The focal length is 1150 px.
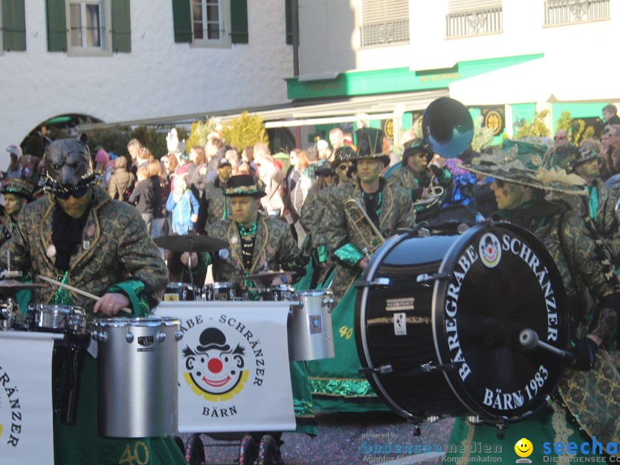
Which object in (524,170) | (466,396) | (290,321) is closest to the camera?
(466,396)

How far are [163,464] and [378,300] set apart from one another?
1534mm

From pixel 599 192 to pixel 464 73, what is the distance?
14.9m

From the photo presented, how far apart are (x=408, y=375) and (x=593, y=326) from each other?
99 centimetres

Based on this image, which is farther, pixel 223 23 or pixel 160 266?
pixel 223 23

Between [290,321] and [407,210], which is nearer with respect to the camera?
[290,321]

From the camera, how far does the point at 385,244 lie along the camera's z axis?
4.74m

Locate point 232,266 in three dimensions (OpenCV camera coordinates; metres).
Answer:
(-0.50, 0.22, 7.39)

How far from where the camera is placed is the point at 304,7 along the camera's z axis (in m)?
27.0

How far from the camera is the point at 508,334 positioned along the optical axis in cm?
448

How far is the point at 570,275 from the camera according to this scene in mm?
5006

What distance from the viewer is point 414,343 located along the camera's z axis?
14.2 feet

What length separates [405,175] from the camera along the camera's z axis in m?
11.1

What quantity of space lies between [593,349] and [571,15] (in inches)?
680

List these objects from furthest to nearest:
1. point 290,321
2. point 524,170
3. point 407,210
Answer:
point 407,210
point 290,321
point 524,170

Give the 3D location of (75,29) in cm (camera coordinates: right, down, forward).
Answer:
(-515, -446, 2534)

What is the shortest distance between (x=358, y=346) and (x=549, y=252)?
3.07 ft

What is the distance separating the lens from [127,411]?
450cm

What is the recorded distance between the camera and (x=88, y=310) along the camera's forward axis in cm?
520

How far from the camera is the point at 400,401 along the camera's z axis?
4498 mm

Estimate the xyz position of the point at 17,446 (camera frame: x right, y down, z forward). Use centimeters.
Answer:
(-116, 85, 457)

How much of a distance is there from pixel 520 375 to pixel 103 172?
13200mm

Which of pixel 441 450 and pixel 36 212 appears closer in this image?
pixel 36 212
